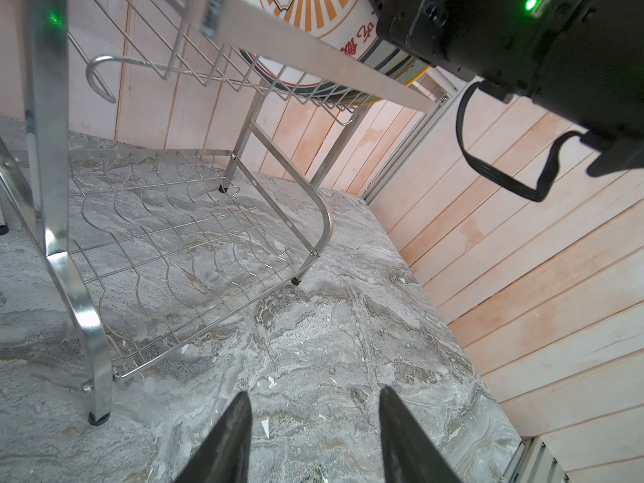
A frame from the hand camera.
By how much, and which way, is the dish rack seen at <133, 217> off to the side of the gripper, in millimeters? Count left as positive.
265

Along the approach direction, how far is the dish rack seen at <133, 217> past the fingertips, in millimeters?
307

